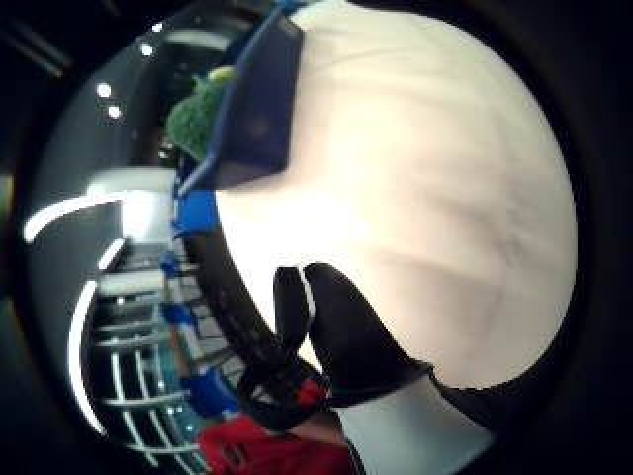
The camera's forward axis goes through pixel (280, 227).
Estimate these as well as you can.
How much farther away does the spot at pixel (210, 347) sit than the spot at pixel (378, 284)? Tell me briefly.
About 154.9 cm further away.
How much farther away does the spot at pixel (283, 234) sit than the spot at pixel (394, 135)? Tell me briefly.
About 9.8 cm further away.
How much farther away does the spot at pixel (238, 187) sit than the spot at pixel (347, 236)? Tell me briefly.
About 13.9 cm further away.
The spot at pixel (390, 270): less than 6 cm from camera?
no
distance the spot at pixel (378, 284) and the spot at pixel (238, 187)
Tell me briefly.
Looks like 26.2 cm.
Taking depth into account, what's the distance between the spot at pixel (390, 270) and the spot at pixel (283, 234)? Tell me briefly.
About 12.7 cm.
